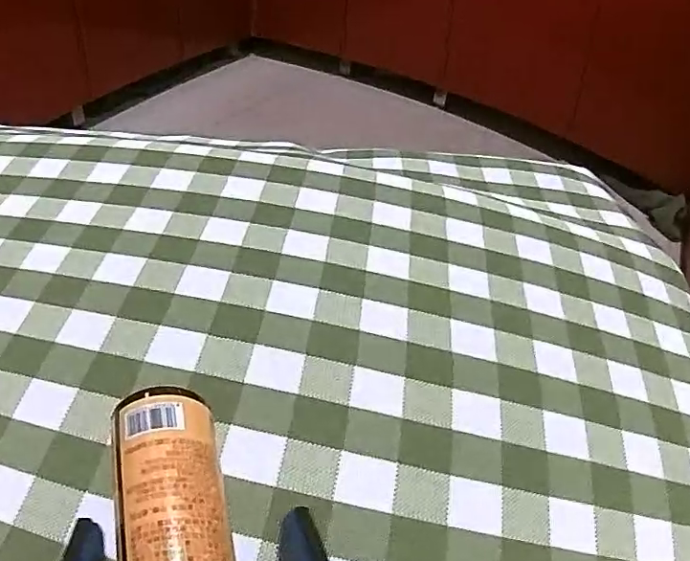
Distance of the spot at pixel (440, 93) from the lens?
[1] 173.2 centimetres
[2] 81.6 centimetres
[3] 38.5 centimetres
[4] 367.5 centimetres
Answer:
[1] 173.2 centimetres
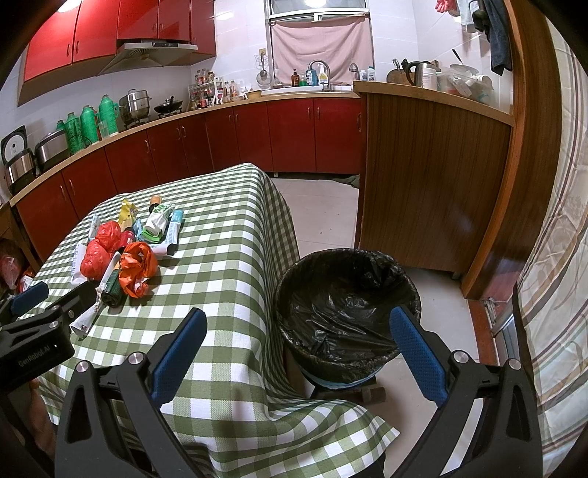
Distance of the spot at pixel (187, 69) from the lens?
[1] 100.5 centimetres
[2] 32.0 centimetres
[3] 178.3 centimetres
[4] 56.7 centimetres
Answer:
[3] 178.3 centimetres
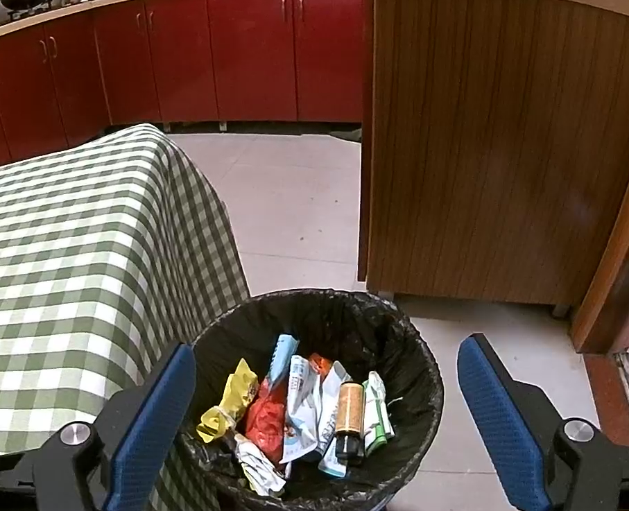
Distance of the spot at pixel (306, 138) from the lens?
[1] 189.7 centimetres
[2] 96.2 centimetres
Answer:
[1] 189.7 centimetres
